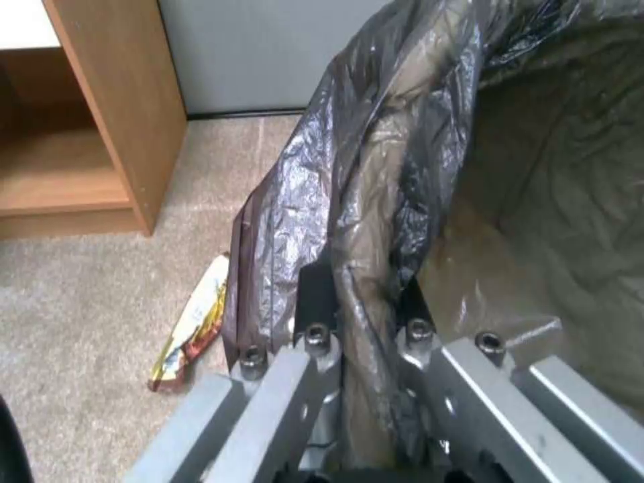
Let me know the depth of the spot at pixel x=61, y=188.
Maybe 25.2 in.
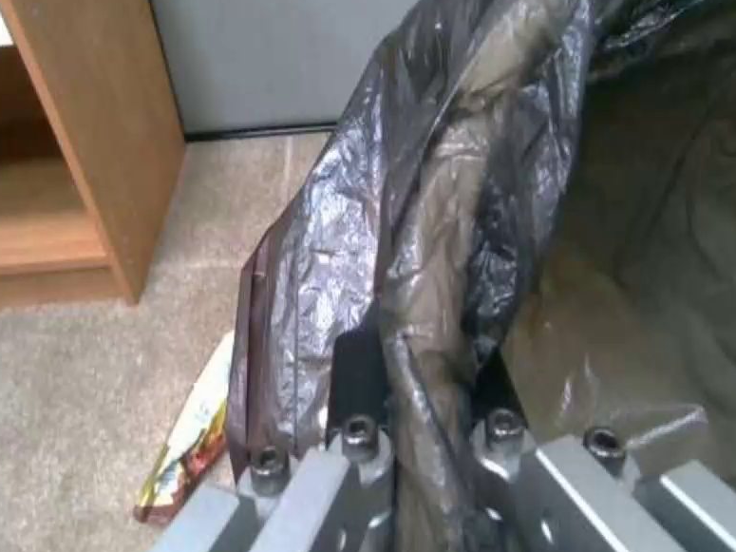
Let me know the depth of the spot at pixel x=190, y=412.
Maybe 20.6 in.
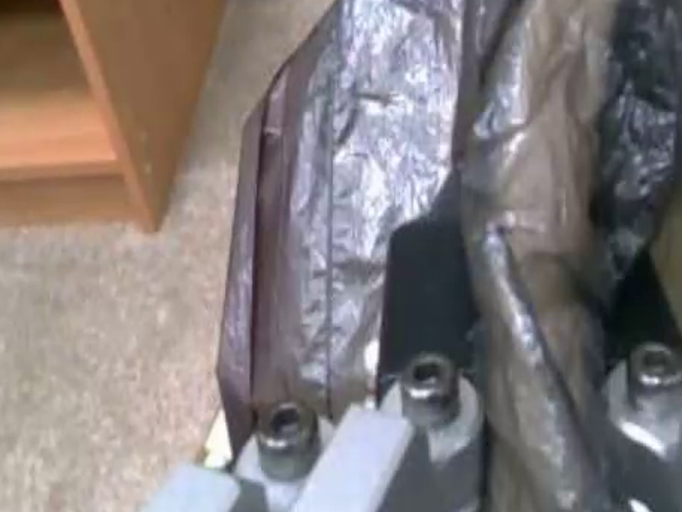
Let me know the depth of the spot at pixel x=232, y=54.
Maybe 34.3 in.
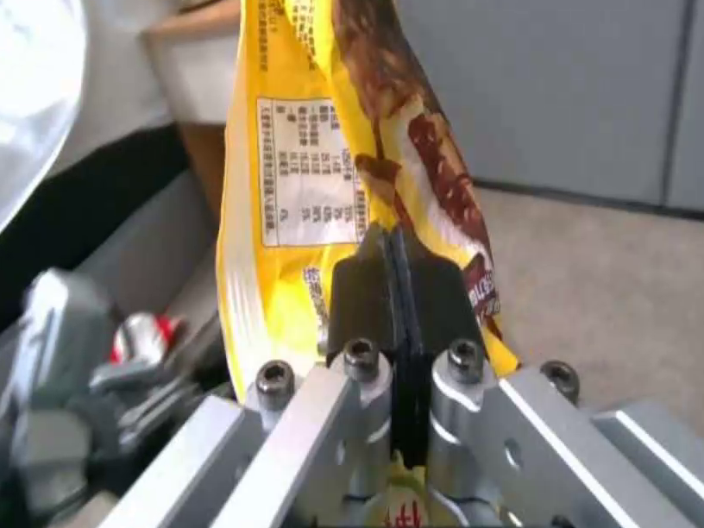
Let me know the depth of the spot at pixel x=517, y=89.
Maybe 32.8 in.
